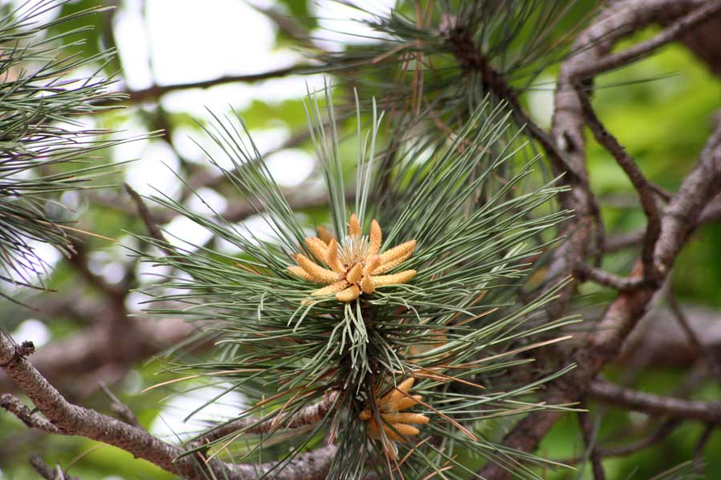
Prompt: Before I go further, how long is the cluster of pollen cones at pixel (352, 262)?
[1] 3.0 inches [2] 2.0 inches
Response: 2

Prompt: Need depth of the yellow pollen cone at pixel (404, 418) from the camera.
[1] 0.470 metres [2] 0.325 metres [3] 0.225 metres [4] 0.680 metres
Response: 1

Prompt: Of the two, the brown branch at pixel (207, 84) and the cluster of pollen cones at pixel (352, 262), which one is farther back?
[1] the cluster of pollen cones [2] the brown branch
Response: 2

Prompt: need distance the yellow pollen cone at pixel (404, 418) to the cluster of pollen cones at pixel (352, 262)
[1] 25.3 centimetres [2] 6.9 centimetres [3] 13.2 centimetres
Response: 2

